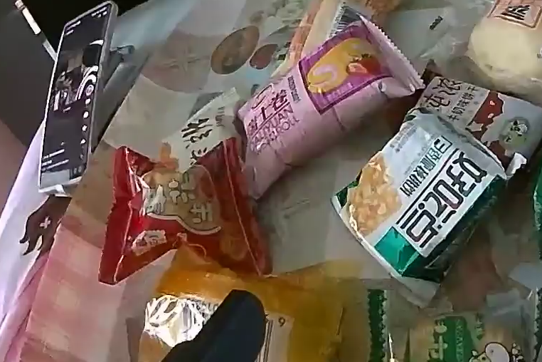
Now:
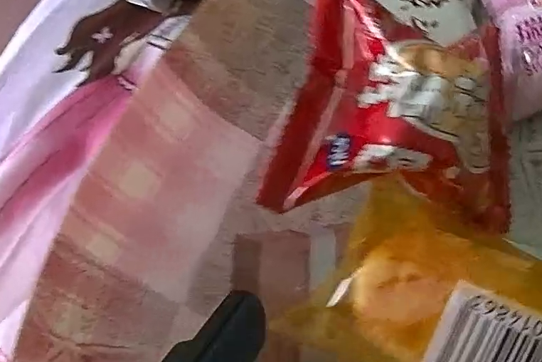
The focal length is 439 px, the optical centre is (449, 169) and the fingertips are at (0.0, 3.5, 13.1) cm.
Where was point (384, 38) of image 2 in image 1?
[137, 175]
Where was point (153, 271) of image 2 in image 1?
[85, 350]
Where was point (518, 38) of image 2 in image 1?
[248, 137]
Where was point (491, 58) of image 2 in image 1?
[221, 159]
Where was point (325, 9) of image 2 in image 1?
[118, 169]
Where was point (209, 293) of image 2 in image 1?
[118, 357]
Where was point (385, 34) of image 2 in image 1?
[138, 172]
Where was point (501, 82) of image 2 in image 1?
[239, 172]
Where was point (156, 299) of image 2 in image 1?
out of view
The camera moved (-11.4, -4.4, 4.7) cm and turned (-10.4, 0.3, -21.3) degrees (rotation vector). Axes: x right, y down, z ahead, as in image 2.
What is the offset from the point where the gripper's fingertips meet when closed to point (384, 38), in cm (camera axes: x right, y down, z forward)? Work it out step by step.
Same point in image 1: (137, 175)
Lens distortion: too large to triangulate
Depth ≈ 11.2 cm
Right of the camera ≈ -1.7 cm
Down from the camera ≈ -3.5 cm
From the fingertips = (right, down, depth) − fingertips = (-1.7, -3.5, 11.2) − (0.0, 3.5, 13.1) = (-1.7, -7.0, -1.9) cm
Between the fingers? no
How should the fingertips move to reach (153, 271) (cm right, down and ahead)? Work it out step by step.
Same point in image 1: (85, 350)
Lens distortion: large, but it has little effect on this depth
Corrected for the turn = (85, 350) rotated by (10.4, -0.3, 21.3) degrees = (66, 127)
Parallax in y = 127 − 271 = -144 px
Pixels from centre = 127 − 169 = -42 px
Depth = (focal length × move down − pixels from centre × move ahead) / parallax = (439 × (-4.4) − (-42) × 4.7) / (-144) = (-1931.6 − (-197.4)) / (-144) = -1734.2 / (-144) = 12.0 cm
Right of the camera ≈ -9.9 cm
Down from the camera ≈ 3.4 cm
From the fingertips = (right, down, depth) − fingertips = (-9.9, 3.4, 12.0) − (0.0, 3.5, 13.1) = (-9.9, -0.1, -1.1) cm
Between the fingers? no
